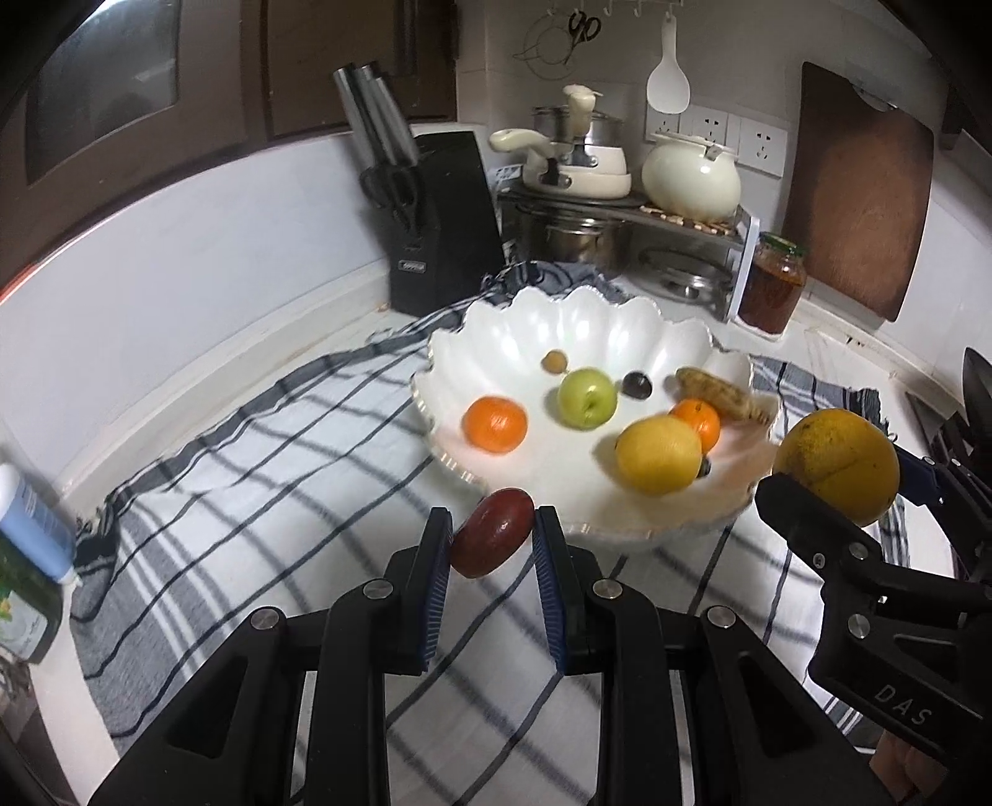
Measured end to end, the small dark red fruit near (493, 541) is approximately three centimetres.
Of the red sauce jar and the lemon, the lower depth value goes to the lemon.
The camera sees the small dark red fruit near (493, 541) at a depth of eleven centimetres.
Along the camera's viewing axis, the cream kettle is thirty-nine centimetres out.
